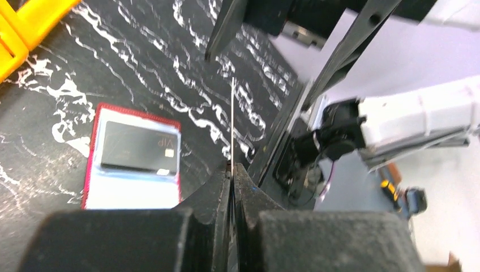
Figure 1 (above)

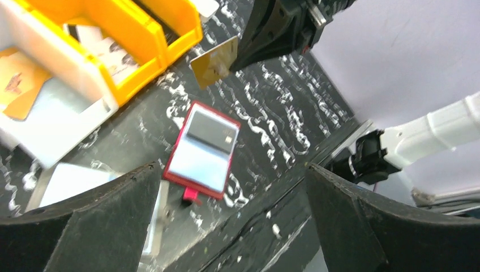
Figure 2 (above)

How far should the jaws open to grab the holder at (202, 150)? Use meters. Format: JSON {"answer_m": 0.103}
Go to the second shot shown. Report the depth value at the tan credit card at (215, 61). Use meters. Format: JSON {"answer_m": 0.280}
